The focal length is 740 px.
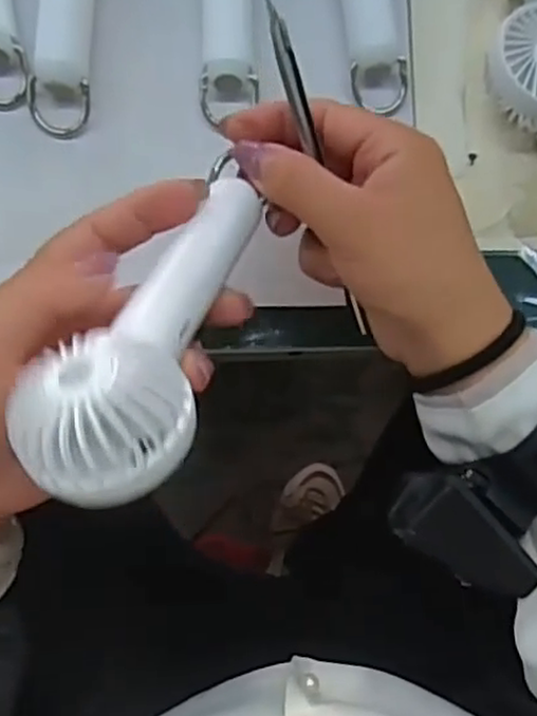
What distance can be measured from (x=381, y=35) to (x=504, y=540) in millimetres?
260

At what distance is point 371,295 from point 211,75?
6.50 inches

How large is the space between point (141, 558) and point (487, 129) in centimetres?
49.4

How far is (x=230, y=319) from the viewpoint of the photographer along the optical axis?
11.62 inches

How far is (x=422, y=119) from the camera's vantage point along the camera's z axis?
1.327 ft

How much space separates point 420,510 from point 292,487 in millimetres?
627

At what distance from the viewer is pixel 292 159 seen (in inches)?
11.86

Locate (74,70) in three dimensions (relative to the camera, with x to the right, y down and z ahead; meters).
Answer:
(-0.091, -0.133, 0.389)

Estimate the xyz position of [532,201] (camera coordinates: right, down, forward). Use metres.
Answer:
(0.139, -0.078, 0.393)

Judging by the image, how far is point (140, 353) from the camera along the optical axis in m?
0.24

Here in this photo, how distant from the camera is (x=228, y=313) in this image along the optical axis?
295 mm

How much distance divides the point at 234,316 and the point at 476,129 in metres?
0.19

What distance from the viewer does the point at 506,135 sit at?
1.311 ft

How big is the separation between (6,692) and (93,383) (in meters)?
0.12

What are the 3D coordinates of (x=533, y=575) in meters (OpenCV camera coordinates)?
(0.113, 0.093, 0.297)

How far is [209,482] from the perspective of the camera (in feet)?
3.01

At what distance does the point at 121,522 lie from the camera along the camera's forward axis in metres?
0.69

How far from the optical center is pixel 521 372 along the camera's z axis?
11.14 inches
